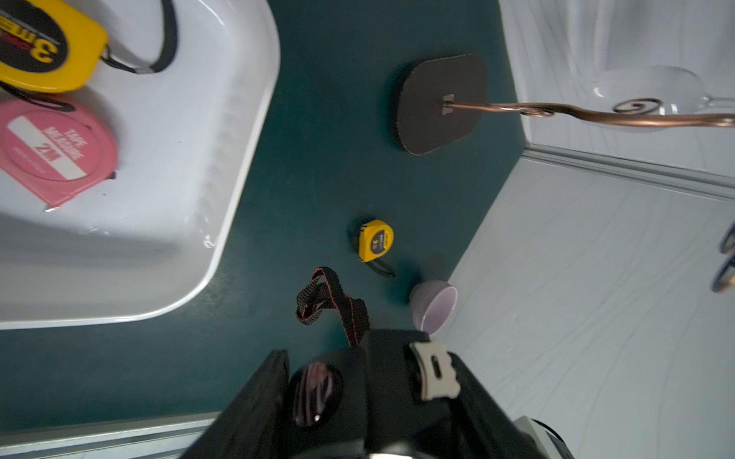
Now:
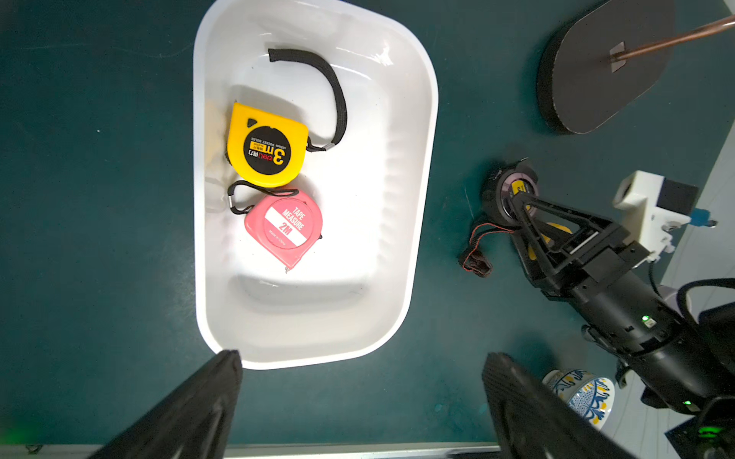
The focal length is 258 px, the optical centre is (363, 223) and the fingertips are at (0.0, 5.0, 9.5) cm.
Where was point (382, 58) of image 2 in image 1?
[232, 2]
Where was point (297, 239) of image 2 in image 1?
[70, 171]
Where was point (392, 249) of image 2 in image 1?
[211, 211]
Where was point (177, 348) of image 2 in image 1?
out of view
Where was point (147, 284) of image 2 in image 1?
out of view
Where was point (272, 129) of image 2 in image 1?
[35, 9]
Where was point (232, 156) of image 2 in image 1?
out of view
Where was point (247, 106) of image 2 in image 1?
out of view
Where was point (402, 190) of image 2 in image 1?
[232, 151]
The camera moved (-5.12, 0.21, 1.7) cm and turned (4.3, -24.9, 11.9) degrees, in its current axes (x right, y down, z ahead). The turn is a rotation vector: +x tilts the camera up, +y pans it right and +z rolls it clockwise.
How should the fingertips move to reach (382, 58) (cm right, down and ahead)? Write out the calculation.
Match in image 1: (232, 2)
Lens distortion: small
Without the rotation = (232, 2) rotated by (-4.3, 24.9, -11.9) degrees = (324, 74)
Disparity in x = 324 - 382 = -58 px
Pixels from centre = 324 - 363 = -39 px
Depth = (focal length * move right - pixels from centre * move ahead) / disparity = (258 * (-5.12) - (-39) * 1.7) / (-58) = (-1320.96 - (-66.3)) / (-58) = -1254.66 / (-58) = 21.6 cm
Right of the camera ≈ 1.5 cm
Down from the camera ≈ -12.9 cm
From the fingertips = (right, down, depth) - fingertips = (1.5, -12.9, 21.6) - (0.0, 5.0, 9.5) = (1.5, -17.9, 12.1) cm
Is that point where the fingertips would close? no
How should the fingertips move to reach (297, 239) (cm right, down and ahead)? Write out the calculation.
Match in image 1: (70, 171)
Lens distortion: small
Without the rotation = (70, 171) rotated by (-4.3, 24.9, -11.9) degrees = (249, 237)
Disparity in x = 249 - 297 = -48 px
Pixels from centre = 249 - 363 = -114 px
Depth = (focal length * move right - pixels from centre * move ahead) / disparity = (258 * (-5.12) - (-114) * 1.7) / (-48) = (-1320.96 - (-193.8)) / (-48) = -1127.16 / (-48) = 23.5 cm
Right of the camera = (x - centre x) * depth / focal length = (297 - 363) * 23.5 / 258 = -6.0 cm
Down from the camera = (y - centre y) * depth / focal length = (239 - 223) * 23.5 / 258 = 1.5 cm
From the fingertips = (right, down, depth) - fingertips = (-6.0, 1.5, 23.5) - (0.0, 5.0, 9.5) = (-6.0, -3.5, 14.0) cm
Is that point where the fingertips would close? no
